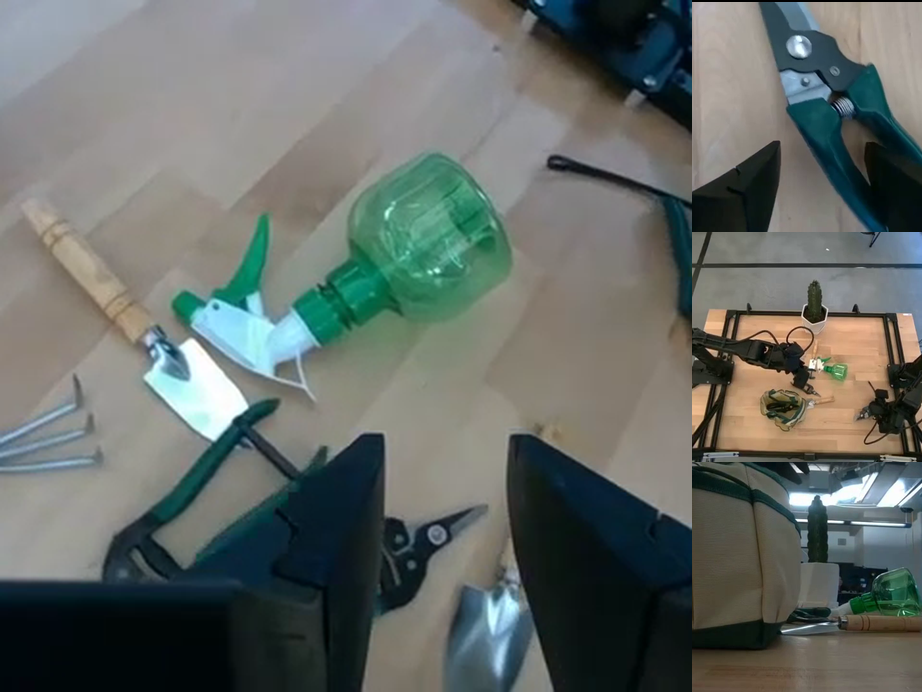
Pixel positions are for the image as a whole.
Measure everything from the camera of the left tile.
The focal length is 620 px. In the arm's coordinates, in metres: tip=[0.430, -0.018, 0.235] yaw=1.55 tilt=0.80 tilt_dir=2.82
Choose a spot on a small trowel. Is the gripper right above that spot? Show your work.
Small trowel: pixel (141, 329)
Where the gripper would land: (271, 564)
Error right in the image ≈ -0.079 m
Error up in the image ≈ 0.115 m
Image right, in the arm's axes = (cos(yaw), sin(yaw)) = (cos(1.55), sin(1.55)) = (0.021, 1.000)
Image up, in the arm's axes = (-sin(yaw), cos(yaw)) = (-1.000, 0.021)
Move = error right × image right + error up × image up = -0.079 × (0.021, 1.000) + 0.115 × (-1.000, 0.021) = (-0.117, -0.077) m
Target = tip + move = (0.430, -0.018) + (-0.117, -0.077) = (0.313, -0.095) m
Length of the move = √((-0.117)² + (-0.077)²) = 0.140 m
Lined up (within 0.02 m)? 0.140 ≥ 0.02, so no
